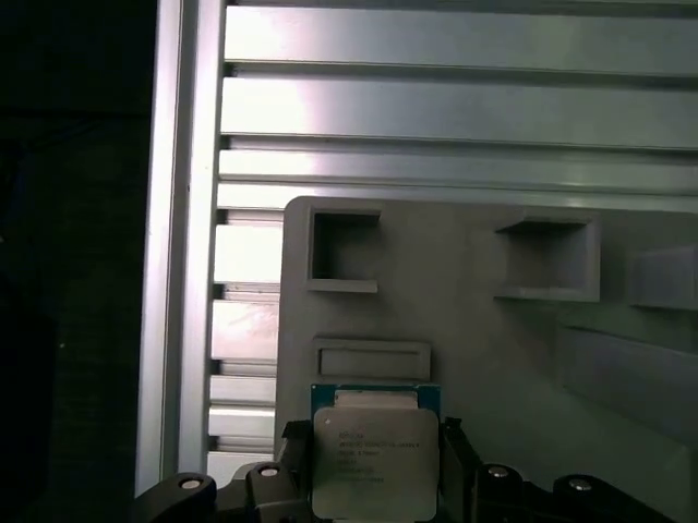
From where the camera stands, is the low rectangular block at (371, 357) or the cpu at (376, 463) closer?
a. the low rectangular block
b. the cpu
b. the cpu
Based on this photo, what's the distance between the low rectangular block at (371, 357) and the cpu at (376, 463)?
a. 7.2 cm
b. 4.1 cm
a. 7.2 cm
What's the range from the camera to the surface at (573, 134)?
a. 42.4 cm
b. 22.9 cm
b. 22.9 cm
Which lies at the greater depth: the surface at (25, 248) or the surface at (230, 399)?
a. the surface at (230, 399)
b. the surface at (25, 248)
b. the surface at (25, 248)
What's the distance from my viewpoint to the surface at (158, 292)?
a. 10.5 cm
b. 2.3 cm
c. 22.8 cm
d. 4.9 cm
c. 22.8 cm
